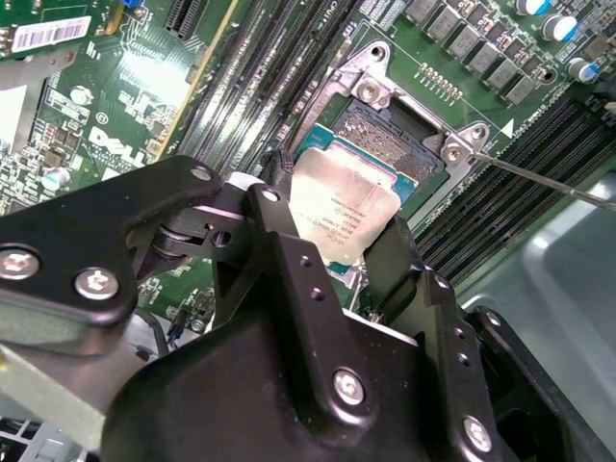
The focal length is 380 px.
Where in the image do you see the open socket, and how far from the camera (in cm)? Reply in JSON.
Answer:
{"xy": [387, 130], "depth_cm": 16.3}

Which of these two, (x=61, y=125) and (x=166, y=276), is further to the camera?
(x=166, y=276)

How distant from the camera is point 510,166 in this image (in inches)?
5.61

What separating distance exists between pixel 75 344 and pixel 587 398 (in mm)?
166

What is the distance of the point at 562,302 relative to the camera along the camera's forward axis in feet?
0.545

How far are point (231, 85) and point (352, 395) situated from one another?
5.17 inches

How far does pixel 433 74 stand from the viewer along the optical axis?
0.152 meters

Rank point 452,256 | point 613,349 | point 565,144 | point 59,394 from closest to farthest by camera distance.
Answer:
point 59,394, point 613,349, point 565,144, point 452,256

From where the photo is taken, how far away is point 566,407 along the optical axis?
0.304 feet

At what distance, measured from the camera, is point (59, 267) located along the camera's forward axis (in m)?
0.062

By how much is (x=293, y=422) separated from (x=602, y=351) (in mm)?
142

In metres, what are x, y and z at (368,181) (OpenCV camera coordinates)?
(0.023, -0.018, 0.144)

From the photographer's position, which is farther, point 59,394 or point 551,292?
point 551,292

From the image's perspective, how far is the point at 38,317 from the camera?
5.5 cm

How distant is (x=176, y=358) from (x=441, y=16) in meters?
0.139

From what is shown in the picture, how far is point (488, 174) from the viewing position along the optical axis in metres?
0.172

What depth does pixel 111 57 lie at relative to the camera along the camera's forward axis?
0.152m

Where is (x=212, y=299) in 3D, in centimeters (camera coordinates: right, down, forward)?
(-5.6, 4.2, 22.5)
